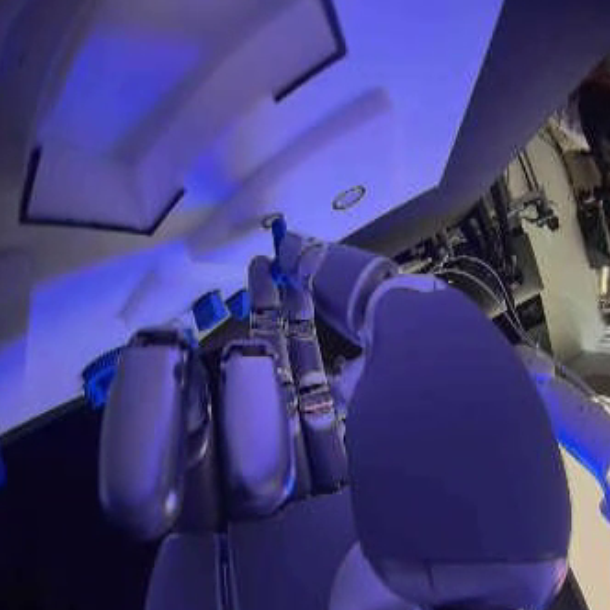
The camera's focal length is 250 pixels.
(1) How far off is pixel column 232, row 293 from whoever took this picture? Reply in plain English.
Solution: 8 in.
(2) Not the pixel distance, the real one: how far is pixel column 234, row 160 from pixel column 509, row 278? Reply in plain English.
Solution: Estimated: 25 in.
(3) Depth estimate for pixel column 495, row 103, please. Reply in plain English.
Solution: It's about 4 in away.
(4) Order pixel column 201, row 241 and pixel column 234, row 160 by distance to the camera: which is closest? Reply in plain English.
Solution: Pixel column 234, row 160 is closest.
